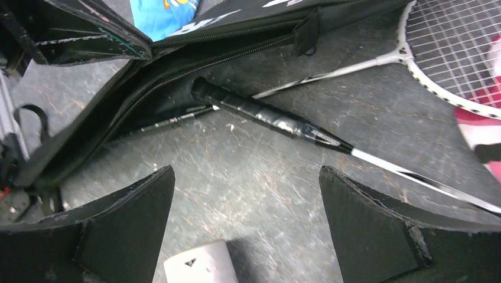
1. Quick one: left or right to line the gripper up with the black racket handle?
right
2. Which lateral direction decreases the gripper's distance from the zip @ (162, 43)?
left
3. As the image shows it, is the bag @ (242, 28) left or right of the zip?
right
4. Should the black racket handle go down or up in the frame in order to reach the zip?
up
